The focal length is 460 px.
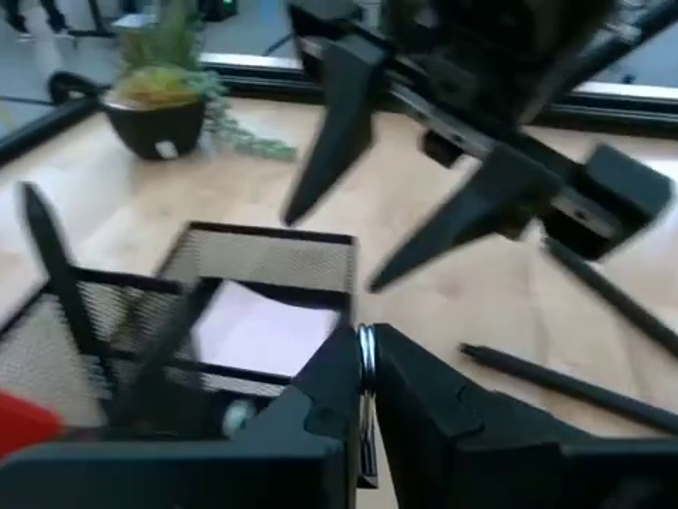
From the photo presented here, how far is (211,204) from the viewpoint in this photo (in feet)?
1.238

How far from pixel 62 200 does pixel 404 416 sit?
396 millimetres

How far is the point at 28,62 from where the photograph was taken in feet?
11.278

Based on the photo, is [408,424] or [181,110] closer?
[408,424]

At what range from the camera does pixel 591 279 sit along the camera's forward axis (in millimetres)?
303

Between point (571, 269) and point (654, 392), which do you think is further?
point (571, 269)

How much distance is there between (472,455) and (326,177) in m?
0.174

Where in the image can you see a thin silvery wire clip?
[365,371]

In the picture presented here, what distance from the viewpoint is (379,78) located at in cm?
20.3

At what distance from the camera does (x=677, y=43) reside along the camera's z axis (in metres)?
3.300

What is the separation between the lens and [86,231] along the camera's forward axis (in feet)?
1.131

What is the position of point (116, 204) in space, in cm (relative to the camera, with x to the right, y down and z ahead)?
(-18.7, -4.2, 37.4)

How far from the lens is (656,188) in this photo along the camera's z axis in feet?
0.560

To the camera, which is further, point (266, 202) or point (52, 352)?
point (266, 202)

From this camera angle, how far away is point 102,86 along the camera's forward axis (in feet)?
1.742

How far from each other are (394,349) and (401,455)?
1.9cm

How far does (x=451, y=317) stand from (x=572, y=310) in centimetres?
7.6

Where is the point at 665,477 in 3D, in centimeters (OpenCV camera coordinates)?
(2.5, 1.7, 3.6)
